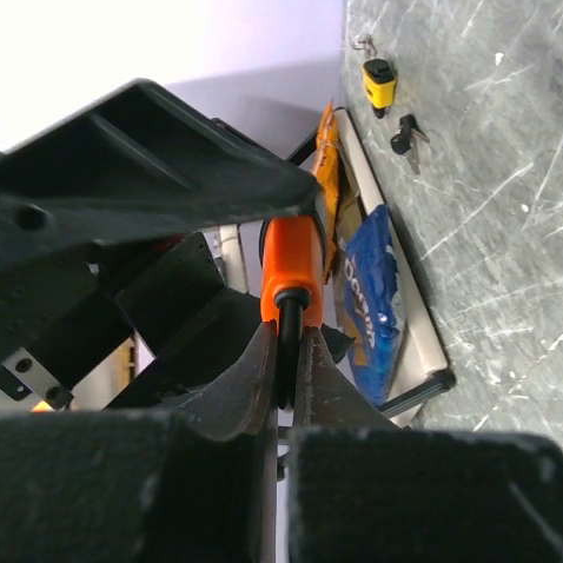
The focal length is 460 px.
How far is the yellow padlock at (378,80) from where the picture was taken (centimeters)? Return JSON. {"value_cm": 52}
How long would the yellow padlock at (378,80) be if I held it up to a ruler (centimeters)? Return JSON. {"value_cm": 6}
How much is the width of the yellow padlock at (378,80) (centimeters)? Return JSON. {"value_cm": 4}
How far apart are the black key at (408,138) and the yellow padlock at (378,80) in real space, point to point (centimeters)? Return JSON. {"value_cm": 8}
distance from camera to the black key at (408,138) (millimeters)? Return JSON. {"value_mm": 505}
